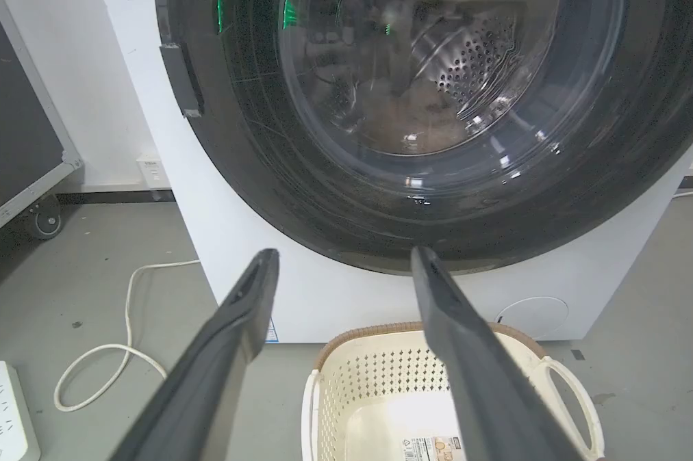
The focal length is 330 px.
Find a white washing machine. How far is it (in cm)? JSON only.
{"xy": [557, 131], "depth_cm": 34.6}
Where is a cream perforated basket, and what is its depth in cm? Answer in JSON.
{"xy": [376, 397], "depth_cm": 52.2}
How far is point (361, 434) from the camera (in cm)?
49.1
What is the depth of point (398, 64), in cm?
35.9
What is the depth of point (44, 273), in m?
0.835
